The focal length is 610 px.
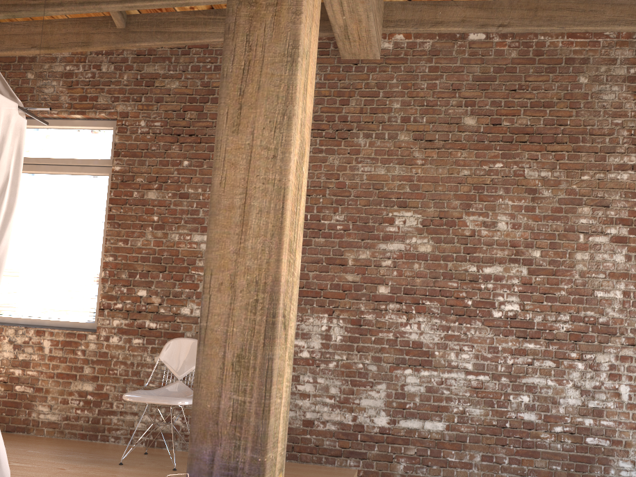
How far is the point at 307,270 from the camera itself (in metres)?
4.79

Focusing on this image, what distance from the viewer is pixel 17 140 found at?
3.33 meters

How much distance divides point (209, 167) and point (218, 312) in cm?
310

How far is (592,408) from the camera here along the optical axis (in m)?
4.25

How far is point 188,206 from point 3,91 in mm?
1870

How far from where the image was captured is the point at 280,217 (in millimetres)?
2151

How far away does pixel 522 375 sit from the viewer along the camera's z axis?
14.4 feet

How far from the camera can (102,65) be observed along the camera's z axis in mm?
5404

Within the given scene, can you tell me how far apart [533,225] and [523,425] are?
4.85 ft

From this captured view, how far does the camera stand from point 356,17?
4244 millimetres

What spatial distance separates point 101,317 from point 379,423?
95.4 inches

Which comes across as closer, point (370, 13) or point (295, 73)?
point (295, 73)

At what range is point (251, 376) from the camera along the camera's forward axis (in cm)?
208

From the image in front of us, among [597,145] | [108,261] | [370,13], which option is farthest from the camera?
[108,261]

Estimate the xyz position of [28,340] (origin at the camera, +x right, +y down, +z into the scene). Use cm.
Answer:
(-240, 85, 512)

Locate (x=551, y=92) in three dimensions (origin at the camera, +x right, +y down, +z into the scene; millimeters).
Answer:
(1751, -1094, 4686)

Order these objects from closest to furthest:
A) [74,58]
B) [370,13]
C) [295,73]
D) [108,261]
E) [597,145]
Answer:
[295,73]
[370,13]
[597,145]
[108,261]
[74,58]

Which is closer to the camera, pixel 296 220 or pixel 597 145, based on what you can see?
pixel 296 220

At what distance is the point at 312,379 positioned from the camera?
4648 millimetres

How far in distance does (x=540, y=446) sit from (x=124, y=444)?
323 centimetres

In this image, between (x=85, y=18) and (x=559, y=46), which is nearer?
(x=559, y=46)

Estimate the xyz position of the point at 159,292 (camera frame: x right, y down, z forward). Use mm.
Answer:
(-1280, 439, 4988)

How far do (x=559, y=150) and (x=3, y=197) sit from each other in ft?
12.1
